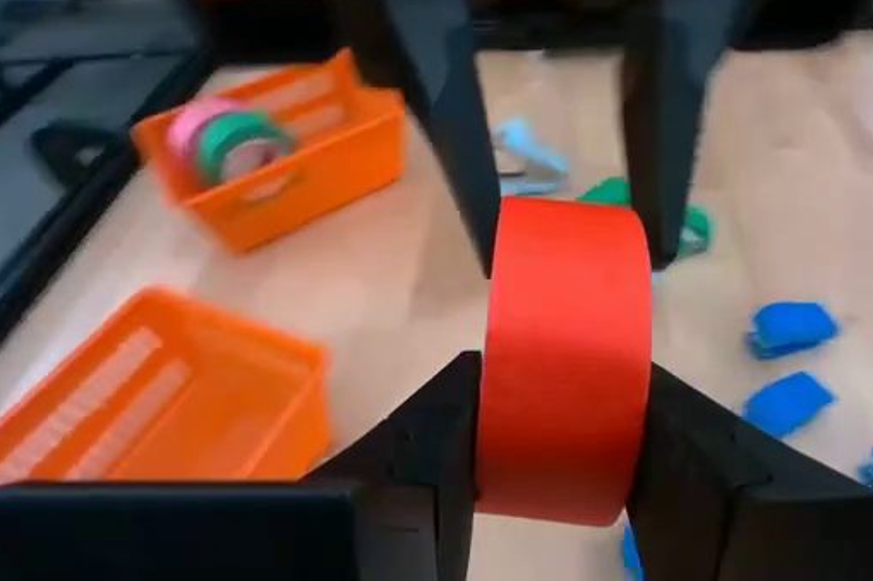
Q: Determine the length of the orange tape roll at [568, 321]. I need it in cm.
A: 5.3
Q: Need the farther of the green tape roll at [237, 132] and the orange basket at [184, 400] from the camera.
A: green tape roll
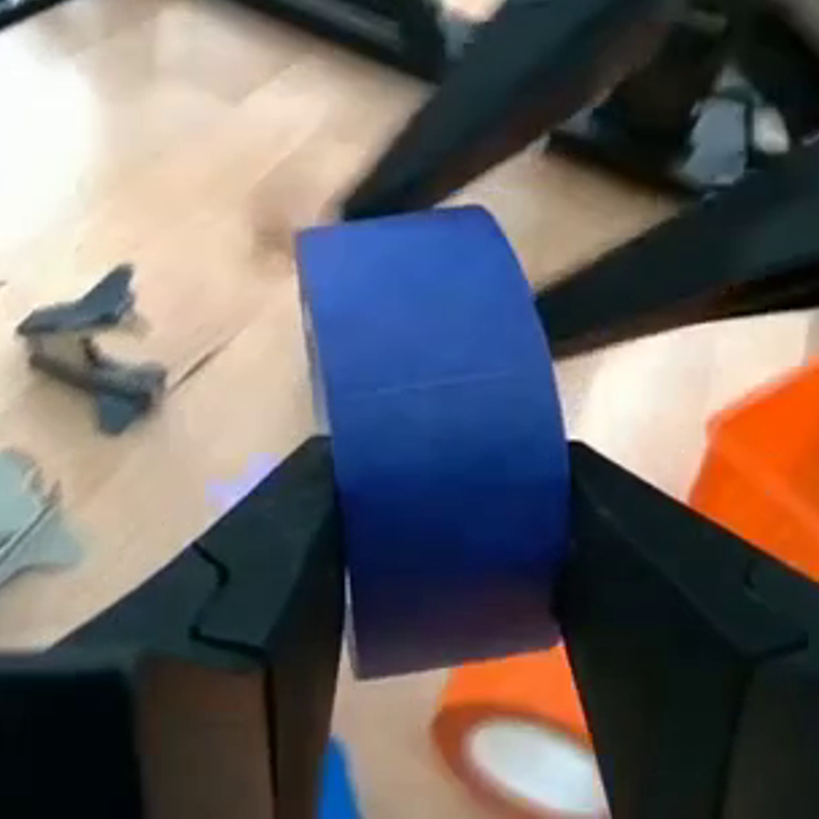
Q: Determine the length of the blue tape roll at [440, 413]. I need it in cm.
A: 5.3
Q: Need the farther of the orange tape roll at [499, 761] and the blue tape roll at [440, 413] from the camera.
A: orange tape roll
